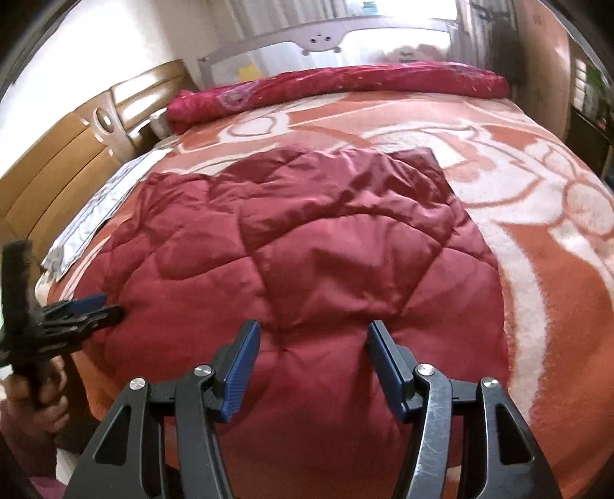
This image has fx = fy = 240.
Operator: Checking: how far is the point at (413, 234) from my camera right now?
Robot: Approximately 15.7 cm.
Operator: Checking: how far is the point at (294, 365) from my camera right now?
Robot: Approximately 11.7 cm.
Operator: Checking: how far is the point at (160, 99) from my camera right now?
Robot: Approximately 104.8 cm.
Operator: Checking: how far is the point at (275, 285) from my camera right now?
Robot: Approximately 14.1 cm.
Operator: Checking: how far is the point at (167, 294) from my camera right now?
Robot: Approximately 15.0 cm.
Operator: Checking: how far is the point at (264, 390) from my camera right now?
Robot: Approximately 11.2 cm.
Operator: From where this photo was taken, how far away is the point at (268, 224)?
Robot: Approximately 17.0 cm.
Operator: I need the actual distance from the point at (264, 390) to the point at (160, 99), not the on-screen one.
Robot: Approximately 178.7 cm.
